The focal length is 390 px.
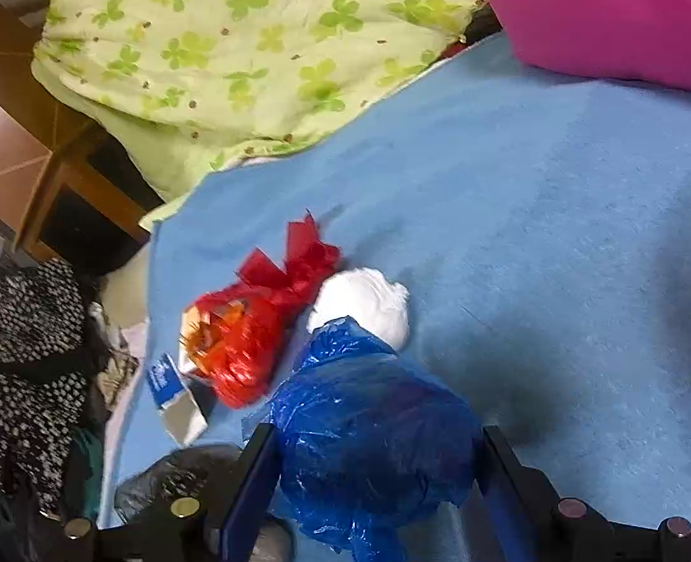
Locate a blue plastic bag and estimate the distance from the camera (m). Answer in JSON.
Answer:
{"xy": [367, 438], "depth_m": 0.098}

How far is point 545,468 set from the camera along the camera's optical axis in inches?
5.60

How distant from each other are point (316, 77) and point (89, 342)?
71.3 cm

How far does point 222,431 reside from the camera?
33.5cm

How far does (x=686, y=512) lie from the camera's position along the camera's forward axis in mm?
88

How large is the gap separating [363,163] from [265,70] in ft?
1.59

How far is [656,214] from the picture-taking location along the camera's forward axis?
0.17m

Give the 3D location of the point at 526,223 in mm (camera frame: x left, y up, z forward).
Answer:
(-115, 39, 232)

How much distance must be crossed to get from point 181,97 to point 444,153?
693mm

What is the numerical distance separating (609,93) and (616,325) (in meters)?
0.22

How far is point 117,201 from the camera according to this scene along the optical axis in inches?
35.59

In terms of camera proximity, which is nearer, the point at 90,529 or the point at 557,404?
the point at 90,529

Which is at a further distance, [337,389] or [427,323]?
[427,323]

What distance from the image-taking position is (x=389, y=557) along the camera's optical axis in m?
0.09

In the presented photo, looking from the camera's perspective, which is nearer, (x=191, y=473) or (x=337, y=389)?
(x=337, y=389)

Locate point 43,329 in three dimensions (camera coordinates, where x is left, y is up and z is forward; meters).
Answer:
(0.696, -0.084, 0.696)

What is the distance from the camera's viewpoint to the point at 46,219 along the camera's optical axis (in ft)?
2.93

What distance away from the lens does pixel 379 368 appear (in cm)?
11.9
